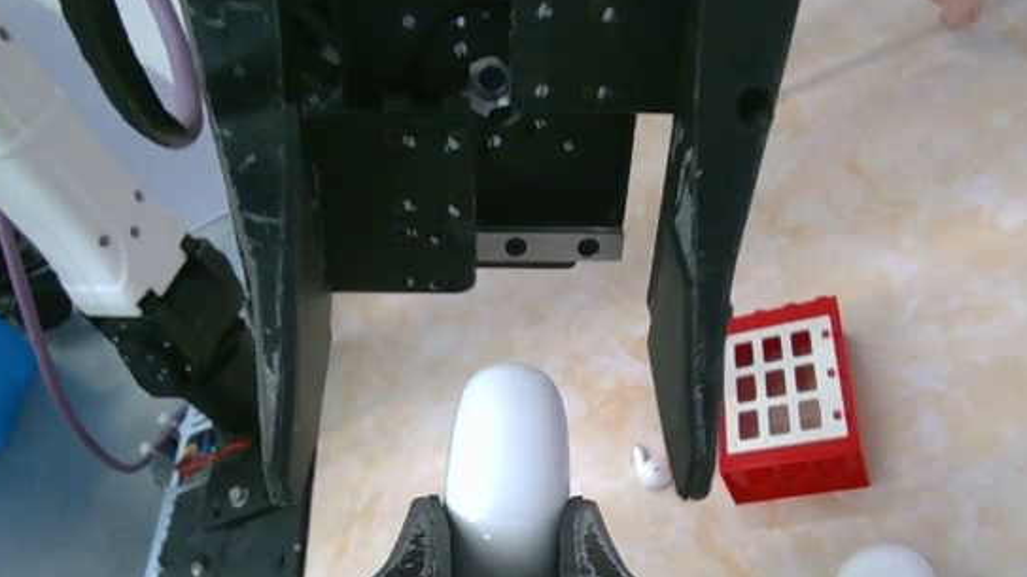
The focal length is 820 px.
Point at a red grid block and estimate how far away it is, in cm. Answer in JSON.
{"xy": [791, 439], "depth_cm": 37.5}
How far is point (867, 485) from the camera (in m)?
0.380
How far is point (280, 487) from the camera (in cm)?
16.3
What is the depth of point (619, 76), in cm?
18.0
